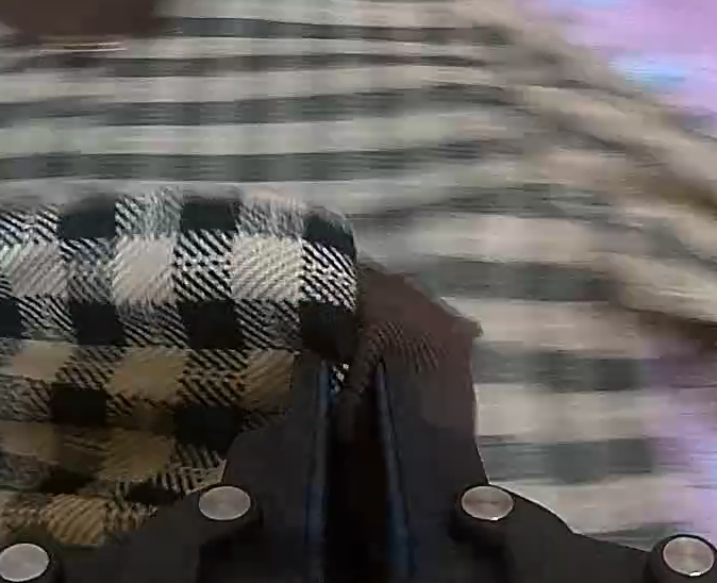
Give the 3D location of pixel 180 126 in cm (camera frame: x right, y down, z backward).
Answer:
(-6.8, -6.2, -23.8)

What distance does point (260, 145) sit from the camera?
0.235 m

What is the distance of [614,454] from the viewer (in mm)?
170

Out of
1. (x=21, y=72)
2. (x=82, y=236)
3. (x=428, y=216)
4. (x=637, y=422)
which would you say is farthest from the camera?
(x=21, y=72)

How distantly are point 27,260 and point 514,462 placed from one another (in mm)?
127

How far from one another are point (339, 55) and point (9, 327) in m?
0.184

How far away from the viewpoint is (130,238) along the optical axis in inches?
4.50

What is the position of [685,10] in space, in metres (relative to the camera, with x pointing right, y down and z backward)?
(0.190, -0.155, -0.315)

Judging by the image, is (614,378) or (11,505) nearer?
(11,505)

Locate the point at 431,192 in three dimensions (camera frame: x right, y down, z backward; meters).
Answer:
(0.024, -0.033, -0.215)

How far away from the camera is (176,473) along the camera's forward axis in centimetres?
13.1

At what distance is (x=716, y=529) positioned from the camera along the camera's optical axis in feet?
0.526

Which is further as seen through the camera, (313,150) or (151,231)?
(313,150)

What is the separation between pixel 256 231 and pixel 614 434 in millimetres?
119

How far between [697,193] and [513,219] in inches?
2.53

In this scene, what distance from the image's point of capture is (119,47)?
258 millimetres

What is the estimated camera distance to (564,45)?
251mm

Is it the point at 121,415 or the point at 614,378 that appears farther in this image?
the point at 614,378

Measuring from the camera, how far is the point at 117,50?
257 millimetres

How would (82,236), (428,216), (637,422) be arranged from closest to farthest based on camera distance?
(82,236) → (637,422) → (428,216)

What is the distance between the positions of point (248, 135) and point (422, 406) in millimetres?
165

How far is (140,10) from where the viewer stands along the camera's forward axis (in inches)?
10.76

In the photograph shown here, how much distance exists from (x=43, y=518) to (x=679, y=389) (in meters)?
0.175
